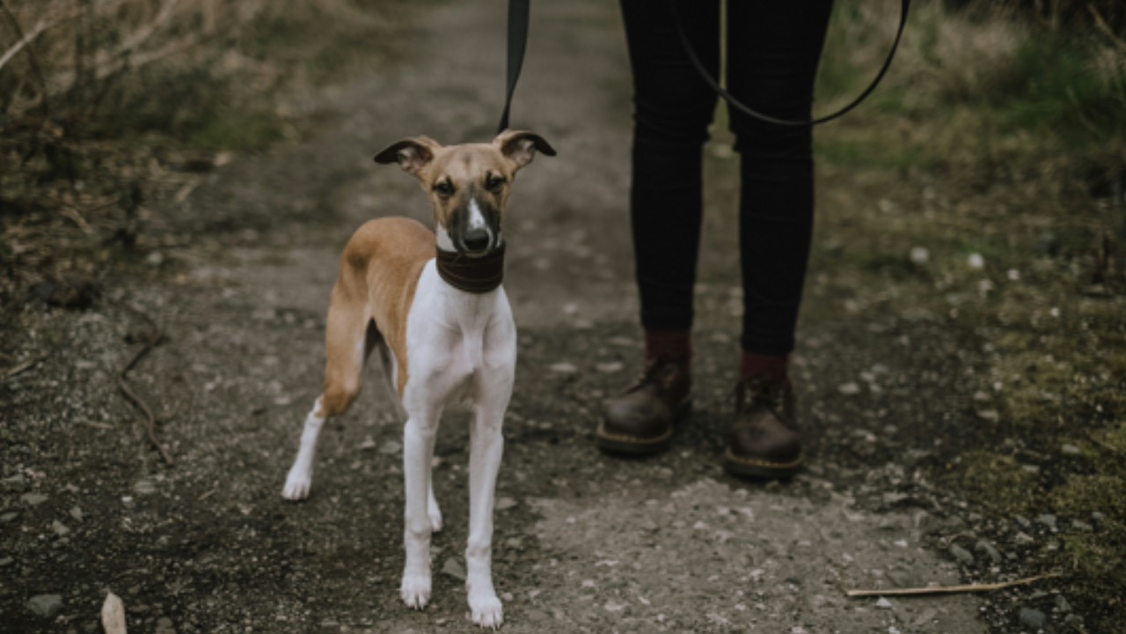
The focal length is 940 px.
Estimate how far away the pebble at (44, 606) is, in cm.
210.4
